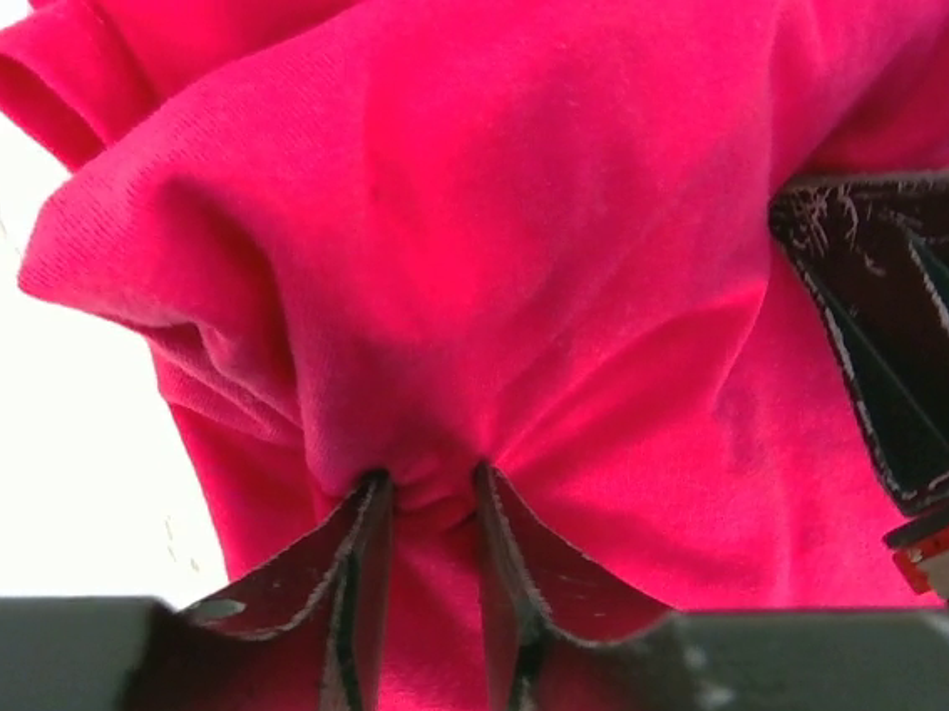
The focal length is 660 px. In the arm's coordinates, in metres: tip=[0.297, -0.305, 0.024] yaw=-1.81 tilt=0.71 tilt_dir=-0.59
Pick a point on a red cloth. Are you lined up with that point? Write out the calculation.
Red cloth: pixel (419, 241)
Going straight down, the gripper lands at: (430, 485)
Offset right in the image ≈ -0.009 m
Offset up in the image ≈ 0.053 m
Image right, in the arm's axes = (cos(yaw), sin(yaw)) = (cos(-1.81), sin(-1.81)) = (-0.237, -0.972)
Image up, in the arm's axes = (-sin(yaw), cos(yaw)) = (0.972, -0.237)
Move = offset right × image right + offset up × image up = -0.009 × (-0.237, -0.972) + 0.053 × (0.972, -0.237) = (0.054, -0.004) m
Target = tip + move = (0.297, -0.305) + (0.054, -0.004) = (0.351, -0.309) m
Length of the move = √(0.054² + (-0.004)²) = 0.054 m
Lined up (within 0.02 m)? 0.054 ≥ 0.02, so no
